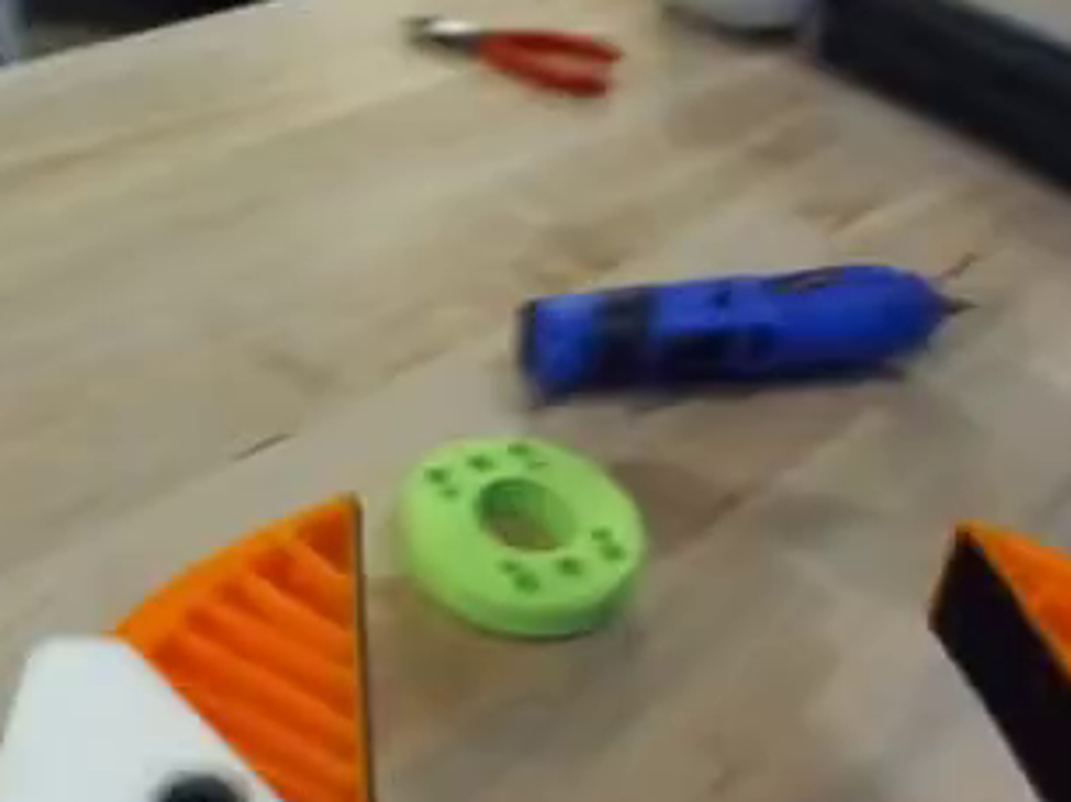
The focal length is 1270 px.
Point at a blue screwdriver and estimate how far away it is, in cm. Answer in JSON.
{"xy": [743, 330], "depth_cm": 54.4}
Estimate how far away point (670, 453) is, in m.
0.534
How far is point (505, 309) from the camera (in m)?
0.594
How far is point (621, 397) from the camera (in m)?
0.557
